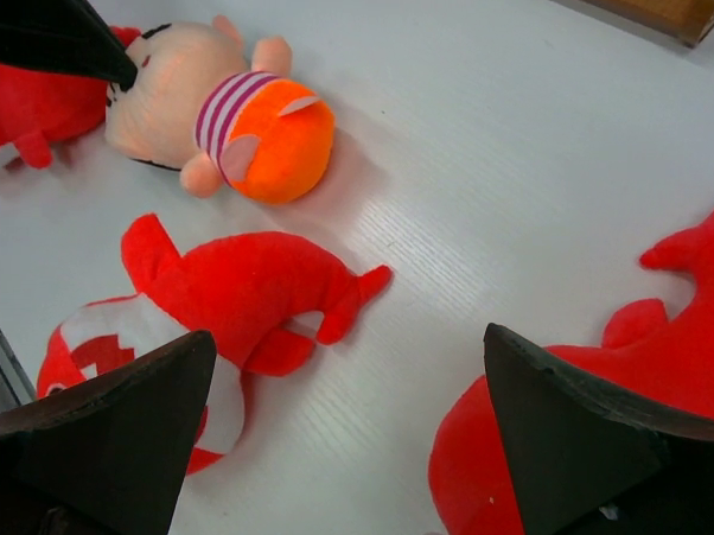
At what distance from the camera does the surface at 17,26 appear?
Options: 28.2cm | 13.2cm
28.2cm
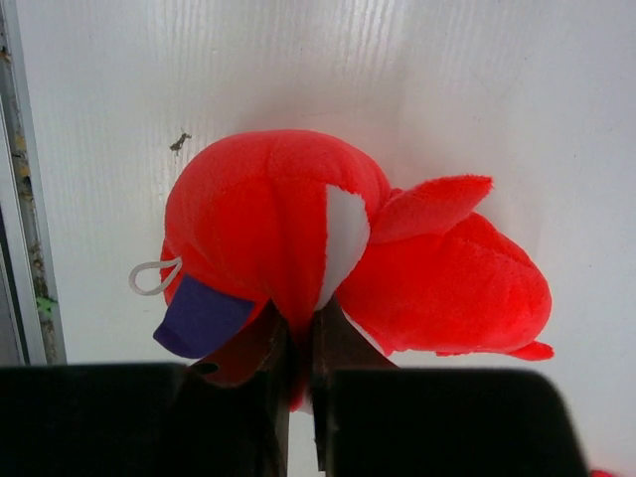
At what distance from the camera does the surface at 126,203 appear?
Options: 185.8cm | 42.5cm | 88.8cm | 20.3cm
20.3cm
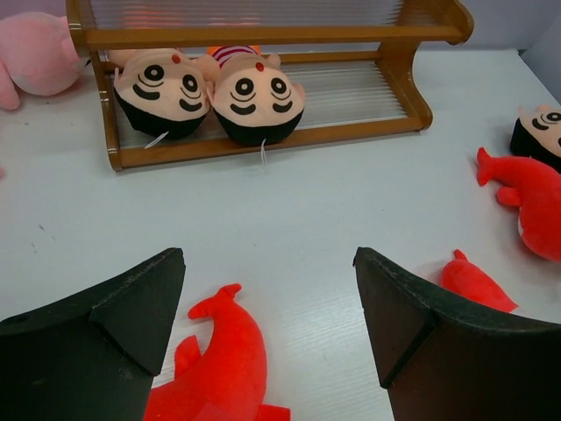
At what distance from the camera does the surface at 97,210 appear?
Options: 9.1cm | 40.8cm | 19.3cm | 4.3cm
40.8cm
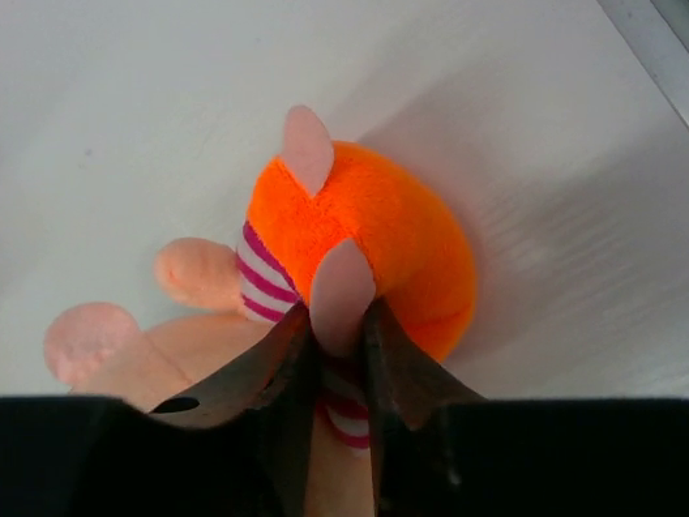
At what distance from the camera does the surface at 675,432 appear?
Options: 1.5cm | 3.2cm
3.2cm
